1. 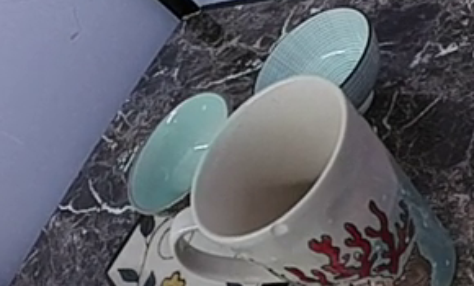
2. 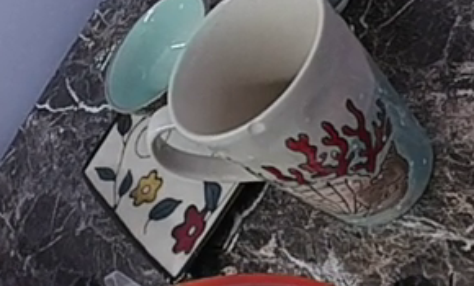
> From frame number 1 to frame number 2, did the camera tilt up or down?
down
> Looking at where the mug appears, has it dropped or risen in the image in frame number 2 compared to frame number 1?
risen
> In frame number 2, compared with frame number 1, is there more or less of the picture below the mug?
more
